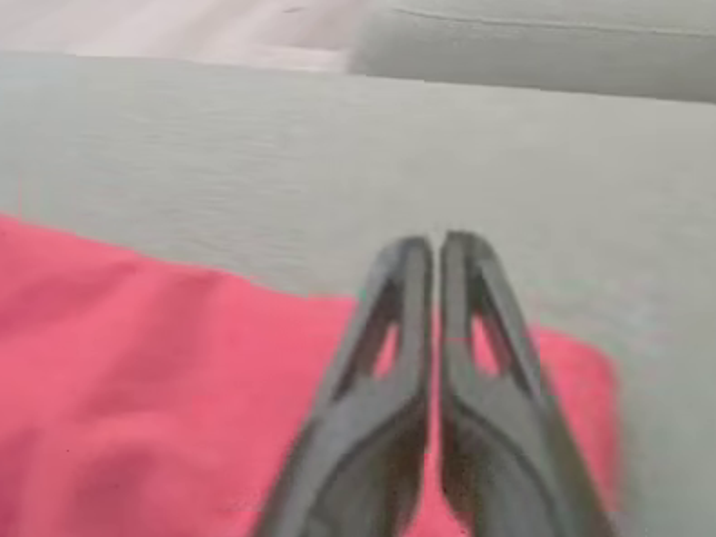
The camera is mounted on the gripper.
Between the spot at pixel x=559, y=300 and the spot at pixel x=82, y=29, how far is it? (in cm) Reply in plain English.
~144.9 centimeters
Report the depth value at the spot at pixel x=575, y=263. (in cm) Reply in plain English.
It's about 30.6 centimeters away.
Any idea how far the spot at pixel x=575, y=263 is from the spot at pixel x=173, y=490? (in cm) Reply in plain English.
It's about 16.4 centimeters.
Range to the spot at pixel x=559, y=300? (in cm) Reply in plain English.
Somewhere near 29.0 centimeters.
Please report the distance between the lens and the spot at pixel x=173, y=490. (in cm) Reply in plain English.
It's about 19.8 centimeters away.
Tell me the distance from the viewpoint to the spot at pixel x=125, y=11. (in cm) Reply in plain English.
The camera is 161.6 centimeters from the spot at pixel x=125, y=11.
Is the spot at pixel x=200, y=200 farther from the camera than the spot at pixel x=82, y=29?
Nope
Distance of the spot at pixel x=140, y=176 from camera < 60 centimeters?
Yep
